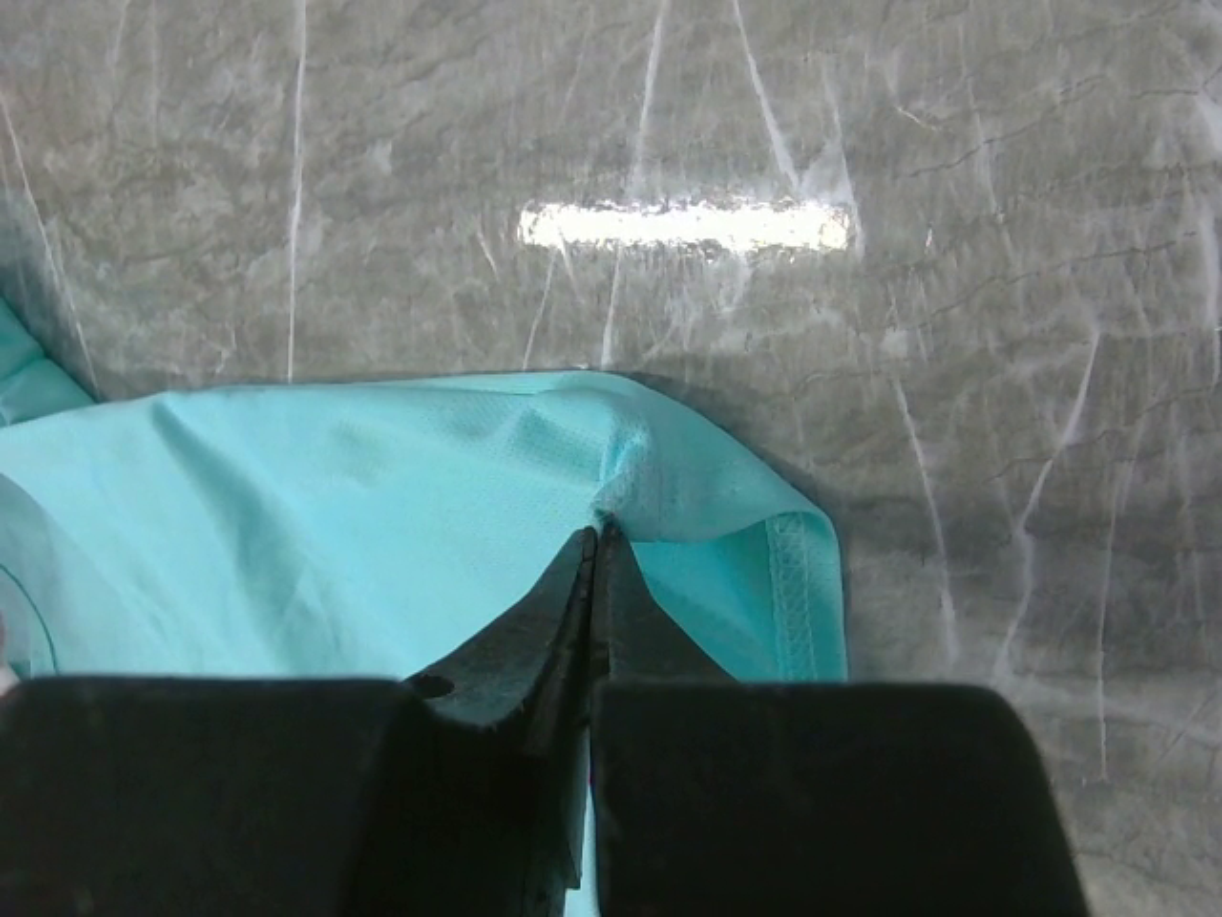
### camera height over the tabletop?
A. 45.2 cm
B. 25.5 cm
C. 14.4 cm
C

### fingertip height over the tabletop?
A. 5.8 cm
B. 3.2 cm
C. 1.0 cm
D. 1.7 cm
B

